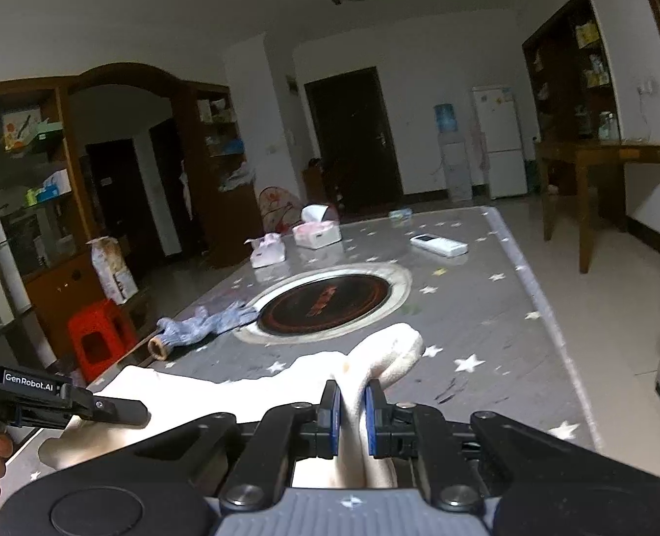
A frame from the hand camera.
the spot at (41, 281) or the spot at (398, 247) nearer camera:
The spot at (398, 247)
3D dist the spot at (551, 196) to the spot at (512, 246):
3.79 metres
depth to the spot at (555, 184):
3.67 metres
